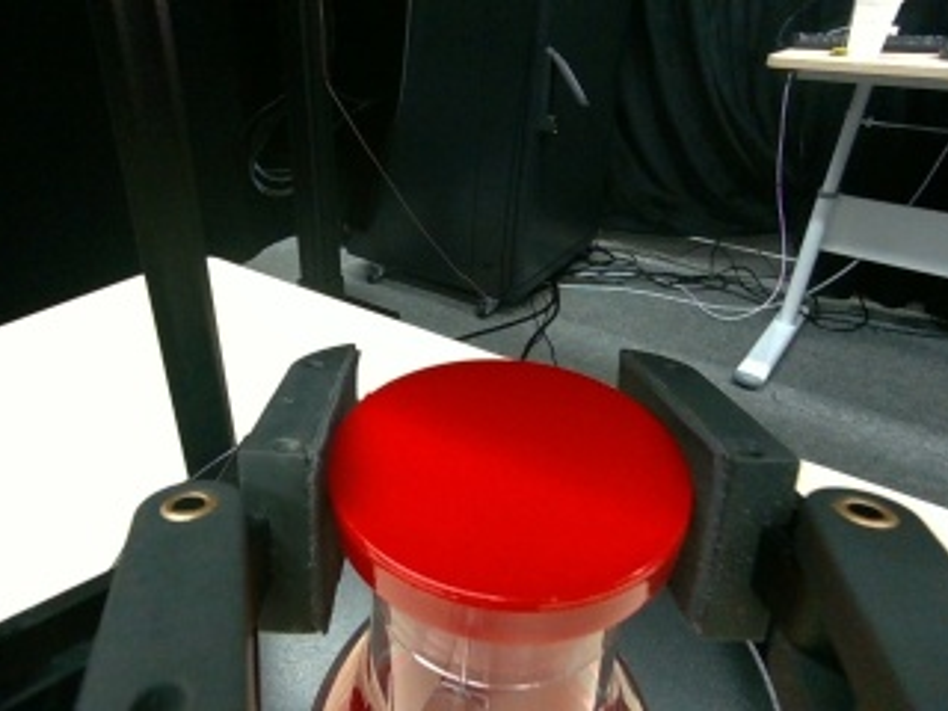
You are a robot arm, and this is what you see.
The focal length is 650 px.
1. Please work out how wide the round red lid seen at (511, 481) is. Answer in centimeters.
Roughly 4.1 cm
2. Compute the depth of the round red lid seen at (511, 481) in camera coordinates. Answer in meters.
Roughly 0.075 m
